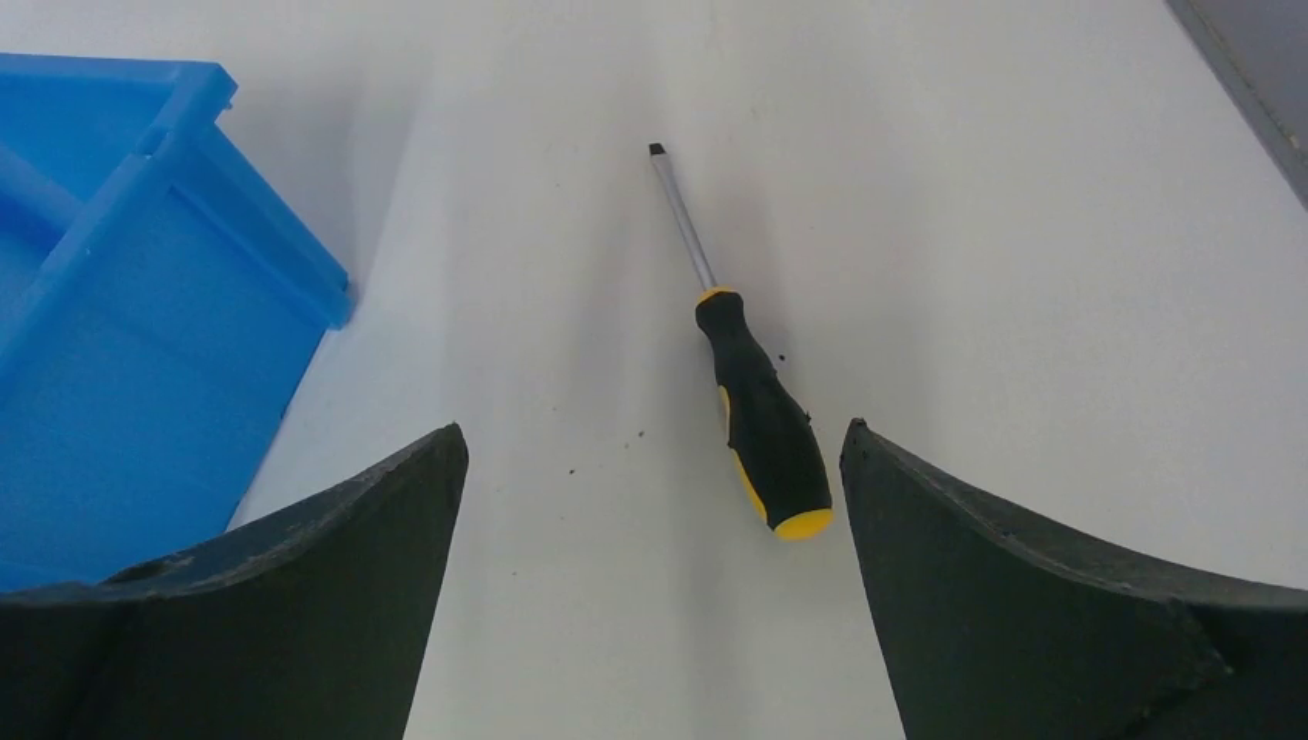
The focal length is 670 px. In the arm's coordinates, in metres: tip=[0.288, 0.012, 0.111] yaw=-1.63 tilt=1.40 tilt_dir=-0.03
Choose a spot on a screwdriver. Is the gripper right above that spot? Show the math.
Screwdriver: at (770, 432)
Where the gripper would land: (699, 551)
Gap right in the image ~ 0.028 m
Gap up in the image ~ 0.033 m
Image right, in the arm's axes = (cos(yaw), sin(yaw)) = (cos(-1.63), sin(-1.63)) = (-0.059, -0.998)
Image up, in the arm's axes = (-sin(yaw), cos(yaw)) = (0.998, -0.059)
Move = gap right * image right + gap up * image up = 0.028 * (-0.059, -0.998) + 0.033 * (0.998, -0.059) = (0.031, -0.030) m
New position = tip + move = (0.288, 0.012) + (0.031, -0.030) = (0.319, -0.018) m
Distance to move = sqrt(0.031**2 + (-0.030)**2) = 0.043 m
Lined up (within 0.02 m)? 0.043 >= 0.02, so no
